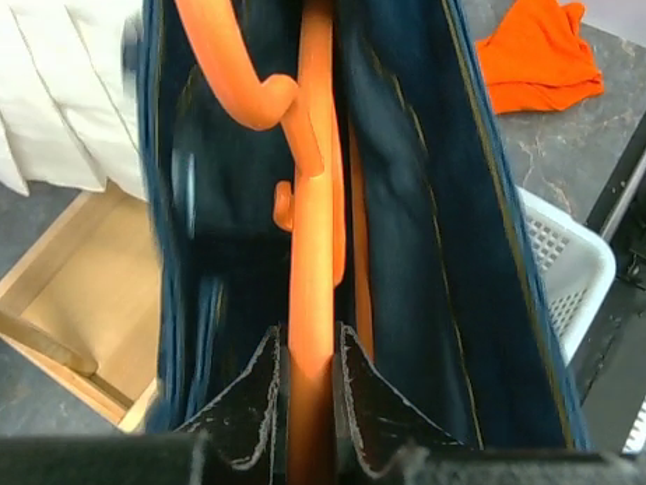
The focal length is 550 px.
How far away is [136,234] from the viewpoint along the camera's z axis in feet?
2.23

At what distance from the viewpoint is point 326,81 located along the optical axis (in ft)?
0.52

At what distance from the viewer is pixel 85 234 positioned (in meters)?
0.68

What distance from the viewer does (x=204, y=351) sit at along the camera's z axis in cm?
16.5

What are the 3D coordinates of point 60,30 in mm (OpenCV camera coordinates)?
(-174, -141, 366)

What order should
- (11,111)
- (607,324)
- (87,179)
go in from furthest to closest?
(607,324), (87,179), (11,111)

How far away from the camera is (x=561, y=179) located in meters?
0.69

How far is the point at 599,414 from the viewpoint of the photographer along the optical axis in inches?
22.11

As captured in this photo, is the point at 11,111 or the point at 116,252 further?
the point at 116,252

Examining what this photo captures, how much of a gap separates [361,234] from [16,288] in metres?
0.58

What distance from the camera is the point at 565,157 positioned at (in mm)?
706

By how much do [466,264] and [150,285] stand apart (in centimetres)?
54.0

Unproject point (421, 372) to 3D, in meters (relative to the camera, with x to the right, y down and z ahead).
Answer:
(0.031, 0.041, 0.172)

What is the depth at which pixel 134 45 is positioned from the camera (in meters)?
0.36

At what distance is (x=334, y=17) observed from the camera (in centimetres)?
17.4

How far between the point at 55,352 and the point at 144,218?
21.3 cm

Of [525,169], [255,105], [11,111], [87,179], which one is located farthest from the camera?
[525,169]

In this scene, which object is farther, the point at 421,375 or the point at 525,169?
the point at 525,169

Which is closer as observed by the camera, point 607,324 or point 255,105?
point 255,105

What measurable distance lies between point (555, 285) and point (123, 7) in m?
0.48

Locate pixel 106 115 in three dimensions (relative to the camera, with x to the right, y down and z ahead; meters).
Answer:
(-0.164, -0.096, 0.419)

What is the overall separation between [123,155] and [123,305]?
0.25 meters

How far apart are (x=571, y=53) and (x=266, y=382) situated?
78.8cm
